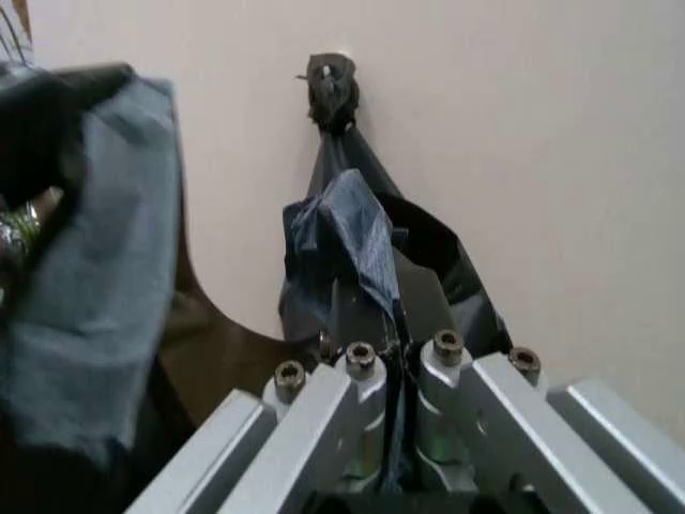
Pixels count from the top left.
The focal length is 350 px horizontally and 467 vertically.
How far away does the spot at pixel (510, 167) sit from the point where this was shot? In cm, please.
~40.0 centimeters
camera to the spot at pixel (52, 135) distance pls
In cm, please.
~11.5 centimeters
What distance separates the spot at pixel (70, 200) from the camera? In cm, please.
~12.3 centimeters
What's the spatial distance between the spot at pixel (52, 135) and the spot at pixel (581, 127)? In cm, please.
~45.0 centimeters
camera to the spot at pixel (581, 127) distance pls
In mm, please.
~378 millimeters
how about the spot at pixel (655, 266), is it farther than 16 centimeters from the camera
yes
